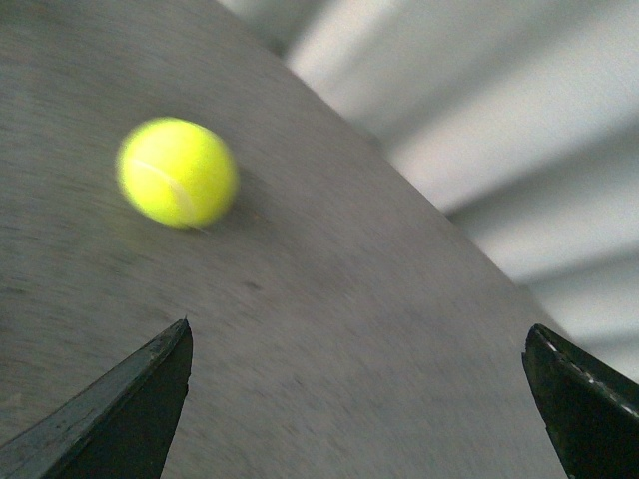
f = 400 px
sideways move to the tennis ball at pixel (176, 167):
left 0.096 m
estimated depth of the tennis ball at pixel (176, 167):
0.242 m
